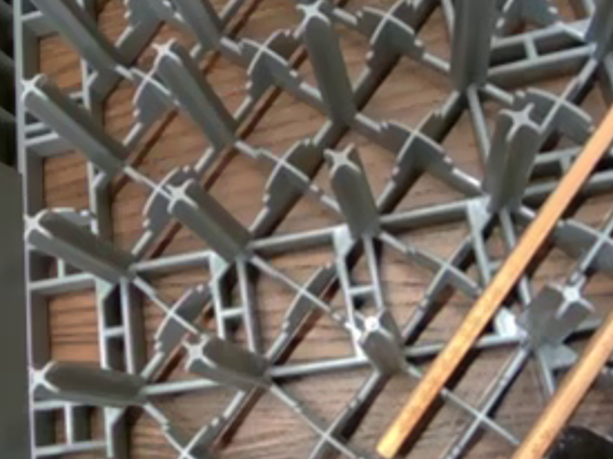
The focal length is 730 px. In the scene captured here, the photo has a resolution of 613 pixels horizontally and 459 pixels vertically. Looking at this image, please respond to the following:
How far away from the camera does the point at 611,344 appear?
26.3cm

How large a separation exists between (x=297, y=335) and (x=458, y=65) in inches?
4.92

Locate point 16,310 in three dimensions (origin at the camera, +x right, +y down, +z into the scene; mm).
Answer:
(-127, 36, 304)

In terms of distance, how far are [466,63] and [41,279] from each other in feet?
0.678

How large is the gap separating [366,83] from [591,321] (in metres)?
0.129

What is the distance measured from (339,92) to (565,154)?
8.9 cm

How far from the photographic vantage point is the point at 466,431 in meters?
0.277

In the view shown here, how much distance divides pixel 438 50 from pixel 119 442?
216mm

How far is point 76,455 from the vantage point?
0.973ft

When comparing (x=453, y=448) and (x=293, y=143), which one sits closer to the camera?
(x=453, y=448)

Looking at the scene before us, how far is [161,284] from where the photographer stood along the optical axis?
0.318 m

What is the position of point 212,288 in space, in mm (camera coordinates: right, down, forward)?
(-40, 25, 303)

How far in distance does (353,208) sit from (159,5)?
0.152 metres

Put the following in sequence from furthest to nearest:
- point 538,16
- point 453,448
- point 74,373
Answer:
point 538,16 → point 453,448 → point 74,373

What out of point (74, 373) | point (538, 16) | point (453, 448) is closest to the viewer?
point (74, 373)

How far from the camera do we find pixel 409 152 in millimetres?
296

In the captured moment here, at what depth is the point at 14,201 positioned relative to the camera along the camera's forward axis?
31.7 cm

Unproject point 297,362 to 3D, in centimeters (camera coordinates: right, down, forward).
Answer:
(-0.5, 5.3, 29.9)

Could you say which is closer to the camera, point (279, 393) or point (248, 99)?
point (279, 393)

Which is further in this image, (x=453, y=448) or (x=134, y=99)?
(x=134, y=99)

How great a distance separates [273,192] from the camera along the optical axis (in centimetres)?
30.3

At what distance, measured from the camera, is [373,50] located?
0.313 m

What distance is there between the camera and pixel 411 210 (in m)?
0.305
